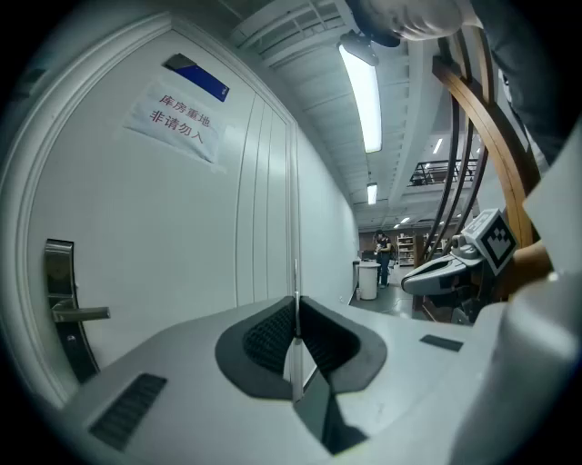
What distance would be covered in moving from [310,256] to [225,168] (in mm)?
778

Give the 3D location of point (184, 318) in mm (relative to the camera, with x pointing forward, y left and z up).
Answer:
(284, 302, -243)

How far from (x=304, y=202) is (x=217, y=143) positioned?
0.673m

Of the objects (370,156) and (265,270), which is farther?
(370,156)

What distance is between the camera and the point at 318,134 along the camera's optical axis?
1.652 m

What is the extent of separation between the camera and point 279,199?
73.8cm

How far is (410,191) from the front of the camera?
114.93 inches

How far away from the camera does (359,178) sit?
2773 mm

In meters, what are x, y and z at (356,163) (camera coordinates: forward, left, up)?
(2.286, -1.189, 1.270)

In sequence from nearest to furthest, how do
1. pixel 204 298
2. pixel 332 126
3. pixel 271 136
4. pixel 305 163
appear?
1. pixel 204 298
2. pixel 271 136
3. pixel 305 163
4. pixel 332 126

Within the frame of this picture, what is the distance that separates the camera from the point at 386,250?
3.130 metres

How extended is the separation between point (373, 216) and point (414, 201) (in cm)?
132.3

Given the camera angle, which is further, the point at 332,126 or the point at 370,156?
the point at 370,156

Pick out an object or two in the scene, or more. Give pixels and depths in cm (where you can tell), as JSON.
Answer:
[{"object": "lock plate", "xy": [60, 273]}, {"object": "key", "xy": [296, 277]}, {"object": "person", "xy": [383, 250], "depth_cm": 315.3}]

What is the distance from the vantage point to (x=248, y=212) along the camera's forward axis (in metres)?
0.544

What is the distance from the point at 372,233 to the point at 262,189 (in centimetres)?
436.5

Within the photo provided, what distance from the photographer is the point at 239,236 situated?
0.494m

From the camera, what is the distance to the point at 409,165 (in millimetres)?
1902
